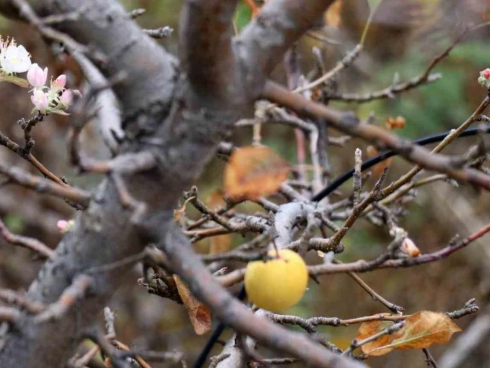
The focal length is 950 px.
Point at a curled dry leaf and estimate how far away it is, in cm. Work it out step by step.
Pixel: (409, 334)
Opposite edges: (359, 339), (457, 325)
Apparent span = √((457 − 359)² + (339 − 325)²) = 99 px
Real span ≈ 7.4 cm
Depth = focal length × real span ÷ apparent span = 950 × 7.4 ÷ 99 = 71.0 cm
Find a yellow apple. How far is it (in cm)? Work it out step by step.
Pixel: (276, 280)
Opposite edges: (250, 299), (304, 262)
Apparent span = √((304 − 250)² + (299 − 262)²) = 65 px
Real span ≈ 4.4 cm
Depth = focal length × real span ÷ apparent span = 950 × 4.4 ÷ 65 = 64.3 cm
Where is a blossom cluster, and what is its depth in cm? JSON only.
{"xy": [11, 63], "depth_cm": 79.4}
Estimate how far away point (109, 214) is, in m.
0.59
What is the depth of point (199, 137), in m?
0.58
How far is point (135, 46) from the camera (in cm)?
59.2
